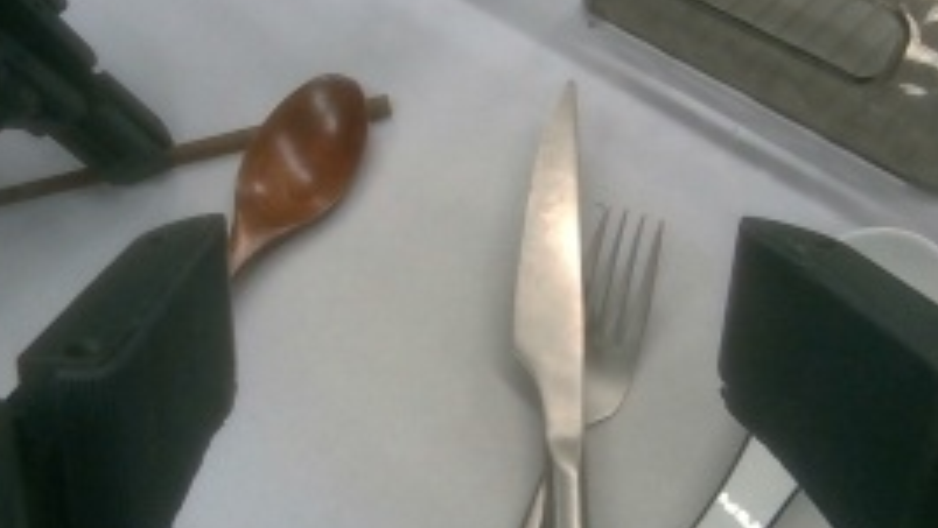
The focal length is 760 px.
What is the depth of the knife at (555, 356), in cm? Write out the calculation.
Actual size ≈ 1.8 cm
Opposite edges: (519, 357), (582, 356)
Apparent size = √((582 − 519)² + (357 − 356)²) = 63 px
Depth = focal length × actual size / apparent size = 760 × 1.8 / 63 = 21.7 cm
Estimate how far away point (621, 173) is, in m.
0.264
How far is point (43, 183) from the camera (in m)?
0.306
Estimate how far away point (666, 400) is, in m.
0.220
